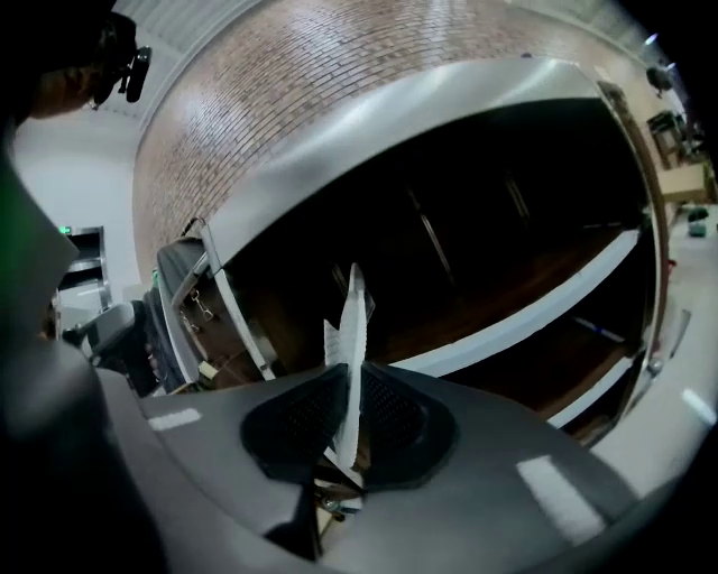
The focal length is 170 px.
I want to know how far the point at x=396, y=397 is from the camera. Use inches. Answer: 2.8 in
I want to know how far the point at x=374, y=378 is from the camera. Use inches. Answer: 3.4 in
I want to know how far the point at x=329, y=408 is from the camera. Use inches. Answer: 3.3 in
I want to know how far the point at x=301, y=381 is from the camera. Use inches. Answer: 2.7 in
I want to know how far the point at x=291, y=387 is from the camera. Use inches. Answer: 2.4 in
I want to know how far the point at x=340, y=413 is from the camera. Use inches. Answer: 3.7 in
